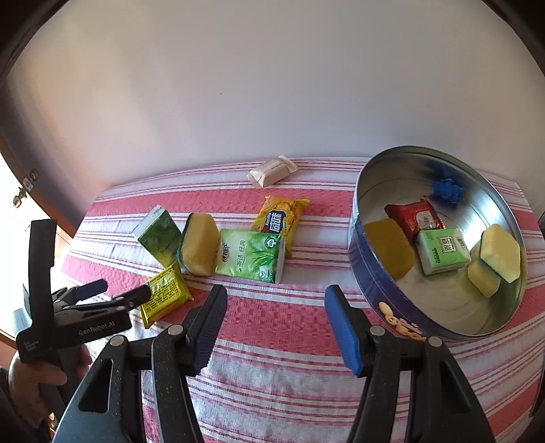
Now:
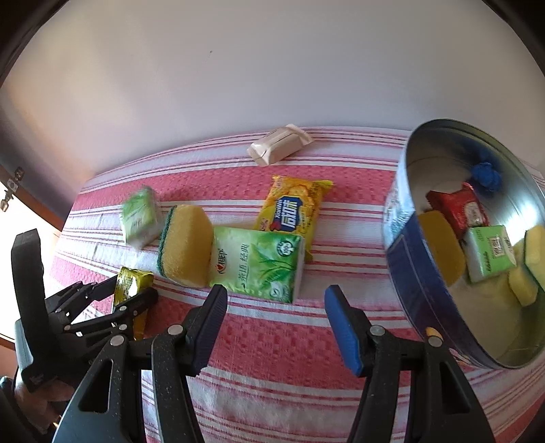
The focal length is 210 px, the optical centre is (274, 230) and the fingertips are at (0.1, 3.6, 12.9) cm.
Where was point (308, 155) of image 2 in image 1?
[293, 180]
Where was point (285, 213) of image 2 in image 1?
[272, 222]
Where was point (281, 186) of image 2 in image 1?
[271, 203]
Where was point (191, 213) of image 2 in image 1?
[204, 219]
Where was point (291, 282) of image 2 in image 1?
[274, 266]
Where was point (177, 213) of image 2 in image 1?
[194, 218]
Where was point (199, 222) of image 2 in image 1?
[210, 226]
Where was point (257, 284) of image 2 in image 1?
[250, 268]
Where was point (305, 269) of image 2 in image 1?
[285, 262]
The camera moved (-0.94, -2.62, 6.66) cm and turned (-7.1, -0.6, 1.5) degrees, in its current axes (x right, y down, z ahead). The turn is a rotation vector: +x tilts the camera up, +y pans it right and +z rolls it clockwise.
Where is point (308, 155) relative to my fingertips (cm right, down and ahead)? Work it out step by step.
In image 1: (293, 180)
Lens distortion: small
Corrected for the turn = (293, 180) rotated by (7.1, 0.6, -1.5) degrees = (294, 151)
Disparity in x = 294 - 308 = -14 px
Pixels from centre = 294 - 274 = 20 px
Depth = (focal length * move right - pixels from centre * move ahead) / disparity = (210 * (-0.94) - 20 * 6.66) / (-14) = (-197.4 - 133.2) / (-14) = -330.6 / (-14) = 23.6 cm
Right of the camera ~ 4.0 cm
Down from the camera ~ -8.9 cm
Offset = (right, down, depth) - fingertips = (4.0, -8.9, 23.6) - (0.1, 3.6, 12.9) = (3.9, -12.5, 10.7) cm
Is that point where the fingertips would close? no
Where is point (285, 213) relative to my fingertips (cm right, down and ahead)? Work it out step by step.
In image 1: (272, 222)
Lens distortion: small
Corrected for the turn = (272, 222) rotated by (7.1, 0.6, -1.5) degrees = (274, 196)
Disparity in y = 196 - 213 = -17 px
Pixels from centre = 196 - 230 = -34 px
Depth = (focal length * move down - pixels from centre * move ahead) / disparity = (210 * (-2.62) - (-34) * 6.66) / (-17) = (-550.2 - (-226.44)) / (-17) = -323.76 / (-17) = 19.0 cm
Right of the camera = (x - centre x) * depth / focal length = (285 - 274) * 19.0 / 210 = 1.0 cm
Down from the camera = (y - centre y) * depth / focal length = (213 - 230) * 19.0 / 210 = -1.5 cm
Offset = (right, down, depth) - fingertips = (1.0, -1.5, 19.0) - (0.1, 3.6, 12.9) = (0.9, -5.1, 6.1) cm
Is that point where the fingertips would close? no
